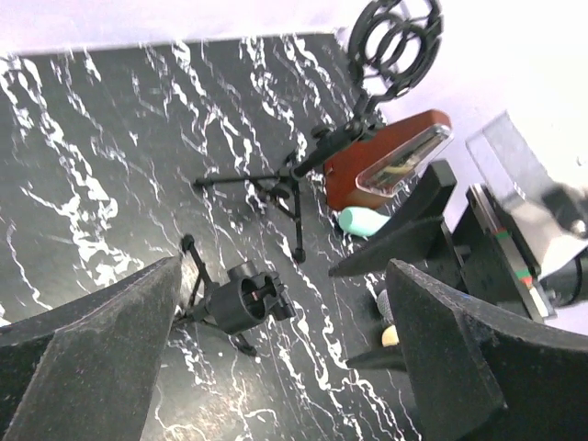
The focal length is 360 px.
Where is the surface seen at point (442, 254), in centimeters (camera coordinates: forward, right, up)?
(24.8, 10.7, -2.2)

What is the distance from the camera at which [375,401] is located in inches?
19.95

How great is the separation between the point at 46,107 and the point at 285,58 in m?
0.40

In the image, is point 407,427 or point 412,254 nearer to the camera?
point 412,254

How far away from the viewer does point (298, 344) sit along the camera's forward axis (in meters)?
0.47

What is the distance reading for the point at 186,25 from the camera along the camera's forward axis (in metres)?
0.51

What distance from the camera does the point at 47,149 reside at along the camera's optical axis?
38.9cm

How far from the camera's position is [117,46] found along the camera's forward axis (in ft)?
1.56

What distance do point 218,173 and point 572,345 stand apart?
1.527ft

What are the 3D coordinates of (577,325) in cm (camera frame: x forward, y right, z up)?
(67.7, 55.3, -19.5)

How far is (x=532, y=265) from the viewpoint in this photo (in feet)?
0.58

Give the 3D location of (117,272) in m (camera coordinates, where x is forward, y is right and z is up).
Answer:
(0.386, -0.183, -0.053)

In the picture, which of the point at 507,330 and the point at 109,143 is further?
the point at 109,143

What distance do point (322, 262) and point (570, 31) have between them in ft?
1.67

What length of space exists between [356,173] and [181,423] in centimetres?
39.6

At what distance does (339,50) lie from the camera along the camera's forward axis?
748 millimetres

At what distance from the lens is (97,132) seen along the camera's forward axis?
425mm

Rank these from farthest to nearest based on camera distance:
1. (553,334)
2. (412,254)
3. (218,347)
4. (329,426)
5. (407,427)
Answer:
(407,427), (329,426), (218,347), (412,254), (553,334)

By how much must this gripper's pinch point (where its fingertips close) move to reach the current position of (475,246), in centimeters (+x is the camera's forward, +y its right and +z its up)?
(5.8, 11.1, 0.5)

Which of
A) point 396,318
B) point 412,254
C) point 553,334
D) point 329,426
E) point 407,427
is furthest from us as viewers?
point 407,427

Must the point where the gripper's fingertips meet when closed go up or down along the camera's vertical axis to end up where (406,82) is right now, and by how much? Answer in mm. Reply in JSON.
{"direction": "up", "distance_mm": 155}

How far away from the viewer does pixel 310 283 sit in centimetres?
51.5

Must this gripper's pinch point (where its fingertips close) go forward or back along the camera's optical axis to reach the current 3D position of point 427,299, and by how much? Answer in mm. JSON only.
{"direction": "back", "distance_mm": 42}

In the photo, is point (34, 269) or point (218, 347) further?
point (218, 347)

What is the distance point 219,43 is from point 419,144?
35.3 centimetres

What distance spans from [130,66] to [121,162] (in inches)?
5.71

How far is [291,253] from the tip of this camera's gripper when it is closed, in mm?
367
